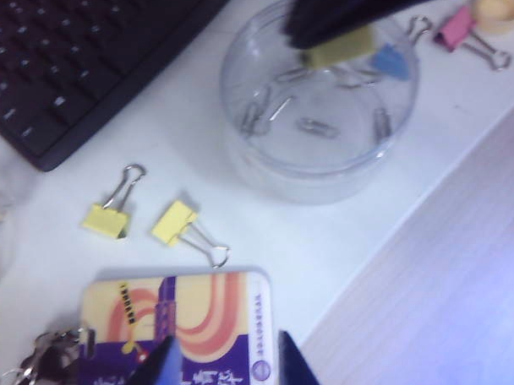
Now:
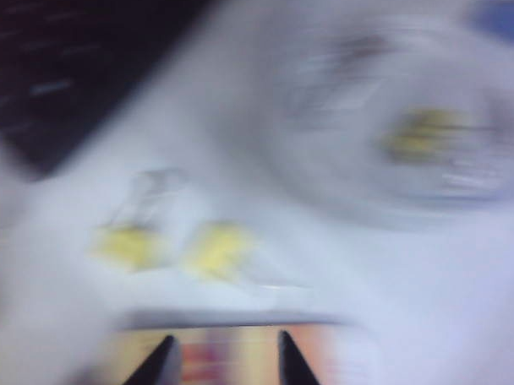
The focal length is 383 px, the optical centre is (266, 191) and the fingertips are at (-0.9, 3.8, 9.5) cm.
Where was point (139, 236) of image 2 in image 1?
[119, 213]
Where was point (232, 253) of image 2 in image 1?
[183, 223]
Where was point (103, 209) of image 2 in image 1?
[96, 192]
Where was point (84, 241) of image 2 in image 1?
[78, 217]
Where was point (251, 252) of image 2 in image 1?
[197, 222]
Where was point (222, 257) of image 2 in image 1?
[176, 226]
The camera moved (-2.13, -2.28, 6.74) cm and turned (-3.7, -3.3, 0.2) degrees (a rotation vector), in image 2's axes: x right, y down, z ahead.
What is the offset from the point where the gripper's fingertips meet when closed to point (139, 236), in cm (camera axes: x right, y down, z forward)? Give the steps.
Match in image 1: (119, 213)
Lens distortion: small
Corrected for the turn = (119, 213) rotated by (3.7, 3.3, -0.2) degrees = (144, 189)
Shift in y = 189 - 236 = -47 px
Pixels from centre = 189 - 191 = -2 px
Depth = (focal length * move down - pixels from centre * move ahead) / shift = (383 * (-2.28) - (-2) * 6.74) / (-47) = (-873.24 - (-13.48)) / (-47) = -859.76 / (-47) = 18.3 cm
Right of the camera = (x - centre x) * depth / focal length = (139 - 266) * 18.3 / 383 = -6.1 cm
Down from the camera = (y - centre y) * depth / focal length = (236 - 191) * 18.3 / 383 = 2.2 cm
From the fingertips = (right, down, depth) - fingertips = (-6.1, 2.2, 18.3) - (-0.9, 3.8, 9.5) = (-5.2, -1.6, 8.8) cm
Between the fingers? no
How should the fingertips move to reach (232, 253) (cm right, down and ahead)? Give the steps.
Match in image 1: (183, 223)
Lens distortion: small
Corrected for the turn = (183, 223) rotated by (3.7, 3.3, -0.2) degrees = (206, 198)
Shift in y = 198 - 253 = -55 px
Pixels from centre = 198 - 191 = 7 px
Depth = (focal length * move down - pixels from centre * move ahead) / shift = (383 * (-2.28) - 7 * 6.74) / (-55) = (-873.24 - 47.18) / (-55) = -920.42 / (-55) = 16.7 cm
Right of the camera = (x - centre x) * depth / focal length = (232 - 266) * 16.7 / 383 = -1.5 cm
Down from the camera = (y - centre y) * depth / focal length = (253 - 191) * 16.7 / 383 = 2.7 cm
From the fingertips = (right, down, depth) - fingertips = (-1.5, 2.7, 16.7) - (-0.9, 3.8, 9.5) = (-0.6, -1.1, 7.2) cm
Between the fingers? no
